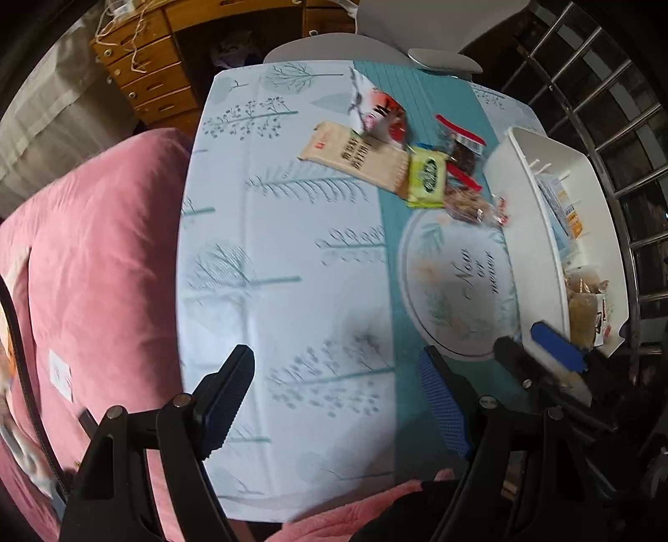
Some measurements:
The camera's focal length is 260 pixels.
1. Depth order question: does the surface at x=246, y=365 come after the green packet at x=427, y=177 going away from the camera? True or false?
False.
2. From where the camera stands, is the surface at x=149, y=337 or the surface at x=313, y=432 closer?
The surface at x=313, y=432, I think.
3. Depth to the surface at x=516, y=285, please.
That's 269 mm.
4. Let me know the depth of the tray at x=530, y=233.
228 mm.
